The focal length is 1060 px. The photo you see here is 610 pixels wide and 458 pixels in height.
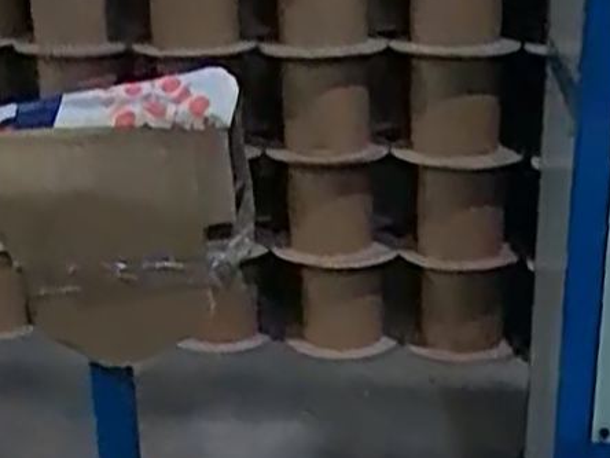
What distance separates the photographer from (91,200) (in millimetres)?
1451

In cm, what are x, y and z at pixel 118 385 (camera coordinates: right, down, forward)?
(-28.7, 24.1, 162.7)

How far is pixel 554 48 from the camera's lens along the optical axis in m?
2.248

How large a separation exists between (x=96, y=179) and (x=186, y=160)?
4.93 inches

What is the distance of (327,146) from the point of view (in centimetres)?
290.8

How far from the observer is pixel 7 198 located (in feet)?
4.670

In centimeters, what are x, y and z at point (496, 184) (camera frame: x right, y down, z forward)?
(50.3, -11.5, 280.5)

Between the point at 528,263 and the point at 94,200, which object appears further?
the point at 528,263

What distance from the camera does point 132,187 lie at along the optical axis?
145.6cm

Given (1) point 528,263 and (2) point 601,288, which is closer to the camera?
(2) point 601,288

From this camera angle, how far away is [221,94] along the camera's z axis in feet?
4.836

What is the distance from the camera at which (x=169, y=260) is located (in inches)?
57.55

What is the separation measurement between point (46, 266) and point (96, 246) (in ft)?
0.293

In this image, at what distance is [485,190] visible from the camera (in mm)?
2824

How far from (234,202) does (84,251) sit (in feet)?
0.696

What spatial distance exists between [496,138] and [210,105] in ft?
4.540

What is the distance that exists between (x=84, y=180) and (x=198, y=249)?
18.2cm

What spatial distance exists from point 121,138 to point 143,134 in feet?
0.104

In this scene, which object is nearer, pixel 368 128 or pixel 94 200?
pixel 94 200

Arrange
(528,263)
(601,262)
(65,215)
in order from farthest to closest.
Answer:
(528,263) → (601,262) → (65,215)

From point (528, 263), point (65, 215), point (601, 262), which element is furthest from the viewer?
point (528, 263)

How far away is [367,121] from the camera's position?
286.5 cm

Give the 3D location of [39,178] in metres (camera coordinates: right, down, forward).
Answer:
(-0.357, -0.068, 1.427)
